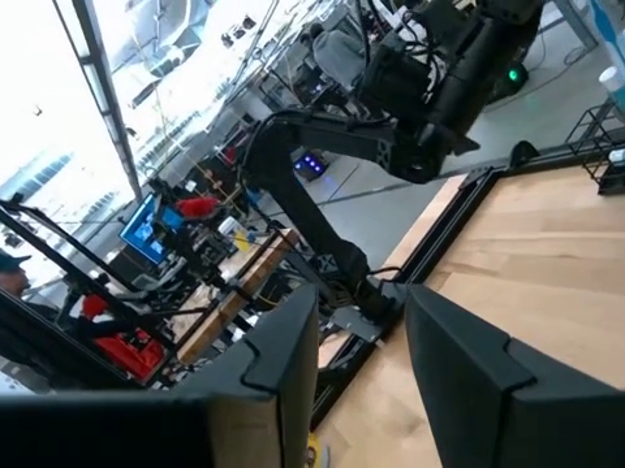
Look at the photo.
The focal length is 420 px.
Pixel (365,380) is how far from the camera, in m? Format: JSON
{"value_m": 0.715}
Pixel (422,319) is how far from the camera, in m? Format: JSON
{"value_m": 0.090}
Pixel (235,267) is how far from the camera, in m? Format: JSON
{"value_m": 2.276}
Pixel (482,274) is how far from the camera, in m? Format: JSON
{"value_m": 0.672}
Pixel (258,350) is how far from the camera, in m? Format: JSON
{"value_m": 0.070}
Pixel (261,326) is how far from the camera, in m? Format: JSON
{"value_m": 0.079}
